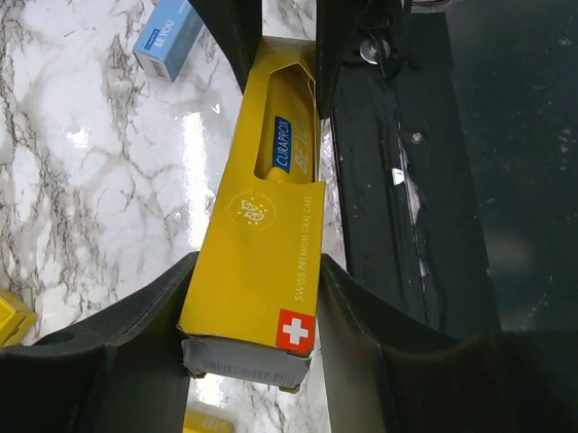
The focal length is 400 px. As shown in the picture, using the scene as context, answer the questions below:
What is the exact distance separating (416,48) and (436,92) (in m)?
0.051

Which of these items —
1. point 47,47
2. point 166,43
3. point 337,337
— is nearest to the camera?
point 337,337

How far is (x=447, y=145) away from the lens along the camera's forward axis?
388 mm

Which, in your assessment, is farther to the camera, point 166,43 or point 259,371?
point 166,43

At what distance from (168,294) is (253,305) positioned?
2.2cm

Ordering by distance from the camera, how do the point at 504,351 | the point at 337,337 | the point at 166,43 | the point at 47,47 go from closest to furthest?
the point at 504,351, the point at 337,337, the point at 166,43, the point at 47,47

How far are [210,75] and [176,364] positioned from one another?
0.345m

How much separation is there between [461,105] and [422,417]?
40.4cm

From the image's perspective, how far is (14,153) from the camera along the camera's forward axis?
370 mm

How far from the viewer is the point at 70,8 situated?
40.5 centimetres

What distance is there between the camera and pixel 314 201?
5.25 inches

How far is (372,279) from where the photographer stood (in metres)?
0.360

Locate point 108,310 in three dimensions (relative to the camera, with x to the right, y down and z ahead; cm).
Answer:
(-4.2, 2.2, 9.2)

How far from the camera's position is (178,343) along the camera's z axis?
106 millimetres

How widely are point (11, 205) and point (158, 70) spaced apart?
18.4 cm

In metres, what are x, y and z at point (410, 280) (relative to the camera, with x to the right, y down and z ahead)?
(0.108, 0.057, 0.361)

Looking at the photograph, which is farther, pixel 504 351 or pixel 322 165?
pixel 322 165

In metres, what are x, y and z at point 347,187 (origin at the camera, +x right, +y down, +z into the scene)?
(0.054, -0.027, 0.377)

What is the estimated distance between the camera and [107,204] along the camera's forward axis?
364 mm

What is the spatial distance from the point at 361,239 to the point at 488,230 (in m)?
0.117

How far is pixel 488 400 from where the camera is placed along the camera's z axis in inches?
1.31

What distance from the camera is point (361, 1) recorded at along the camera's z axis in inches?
5.30

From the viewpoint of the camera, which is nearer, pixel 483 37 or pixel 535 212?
pixel 535 212
